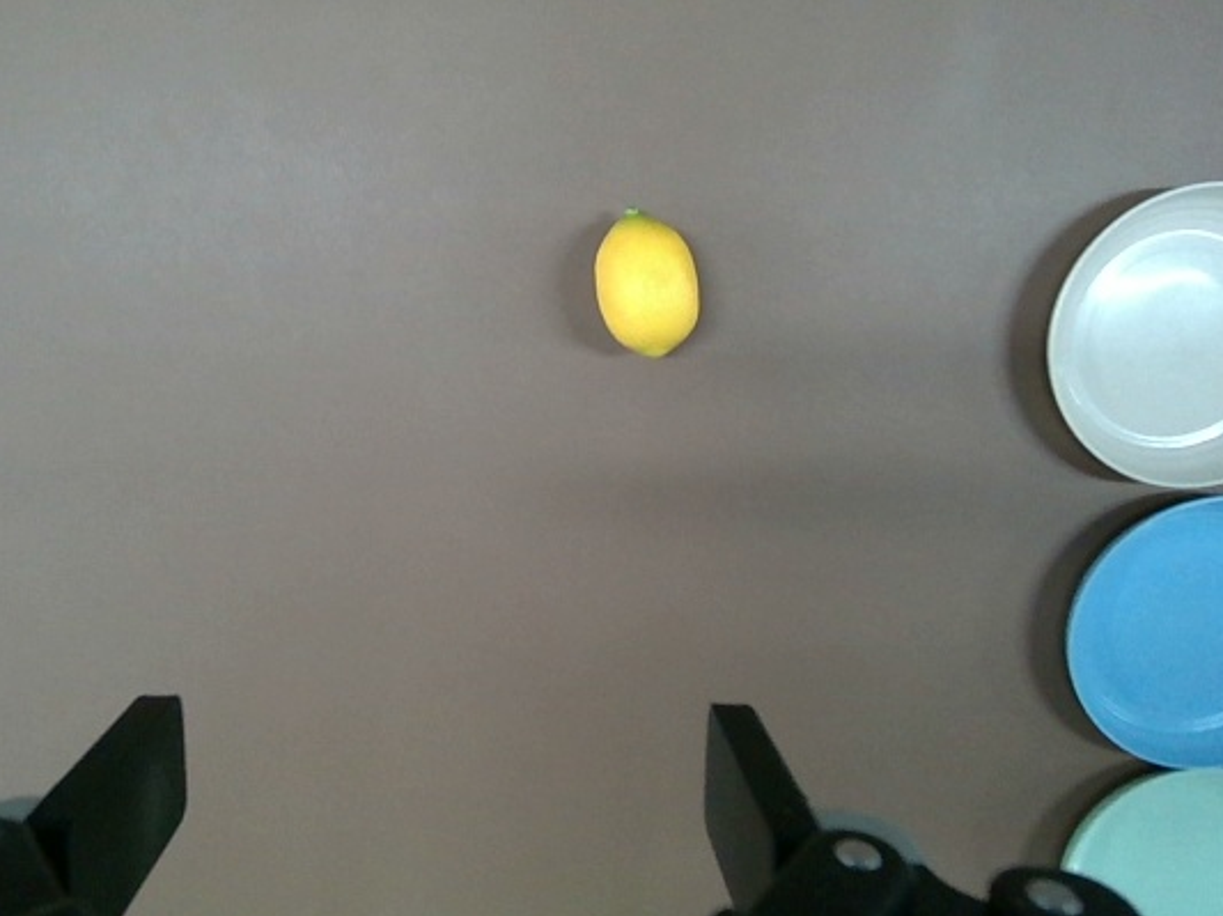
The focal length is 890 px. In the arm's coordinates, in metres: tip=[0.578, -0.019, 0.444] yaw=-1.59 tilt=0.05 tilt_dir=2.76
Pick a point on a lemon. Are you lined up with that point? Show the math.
Lemon: pixel (645, 274)
Going straight down, the gripper lands at: (499, 416)
Offset right in the image ~ 0.090 m
Offset up in the image ~ 0.094 m
Image right, in the arm's axes = (cos(yaw), sin(yaw)) = (cos(-1.59), sin(-1.59)) = (-0.019, -1.000)
Image up, in the arm's axes = (-sin(yaw), cos(yaw)) = (1.000, -0.019)
Move = offset right * image right + offset up * image up = 0.090 * (-0.019, -1.000) + 0.094 * (1.000, -0.019) = (0.092, -0.092) m
Goal = tip + move = (0.578, -0.019) + (0.092, -0.092) = (0.670, -0.111) m
Distance to move = sqrt(0.092**2 + (-0.092)**2) = 0.130 m
Lined up (within 0.02 m)? 0.130 >= 0.02, so no
